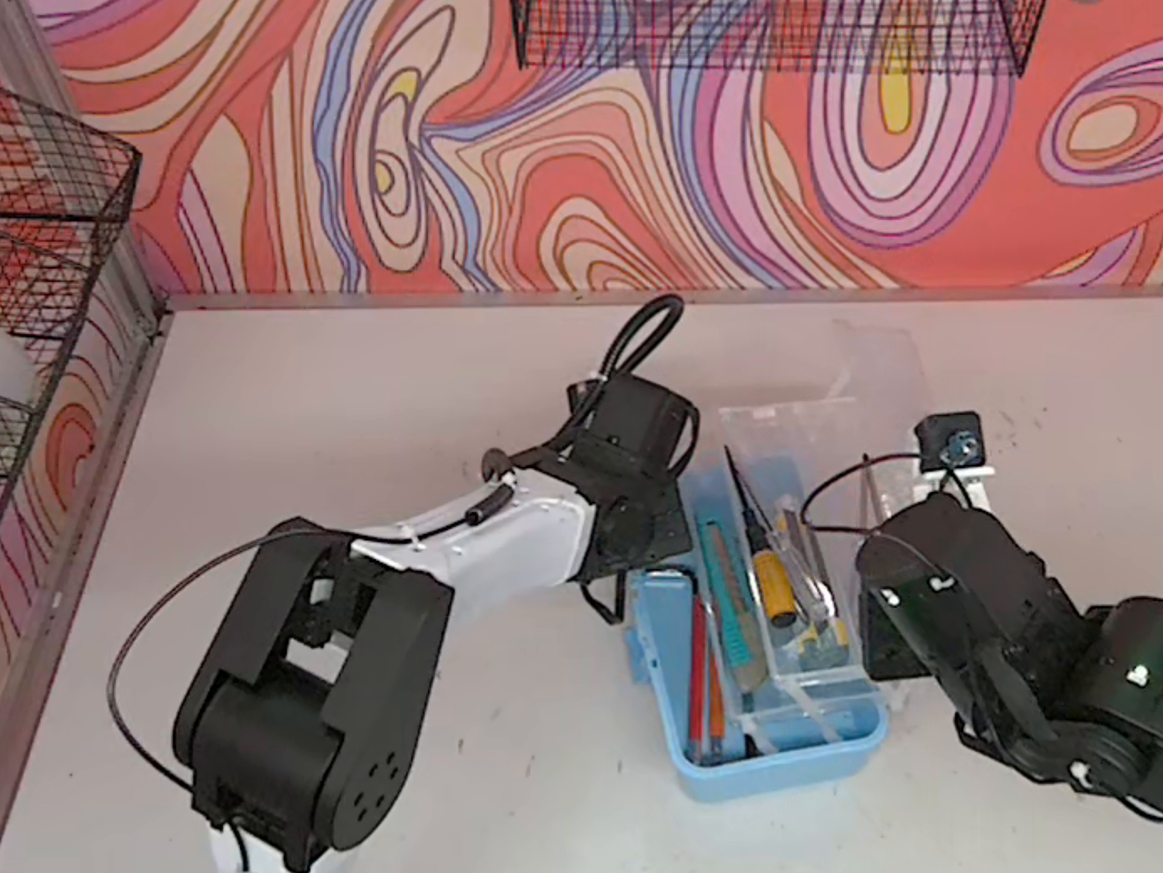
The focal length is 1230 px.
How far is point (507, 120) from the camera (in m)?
1.130
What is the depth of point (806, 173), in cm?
118.0
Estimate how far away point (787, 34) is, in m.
1.082
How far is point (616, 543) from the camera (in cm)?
77.4
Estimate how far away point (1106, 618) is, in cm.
56.5
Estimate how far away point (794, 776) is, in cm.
85.6
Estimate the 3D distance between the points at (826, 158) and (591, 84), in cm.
23.4
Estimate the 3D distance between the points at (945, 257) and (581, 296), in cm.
37.5
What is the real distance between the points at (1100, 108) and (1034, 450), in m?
0.320
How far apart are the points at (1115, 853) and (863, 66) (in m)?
0.679
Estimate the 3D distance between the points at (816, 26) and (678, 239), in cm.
26.1
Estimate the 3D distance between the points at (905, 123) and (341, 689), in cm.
80.5
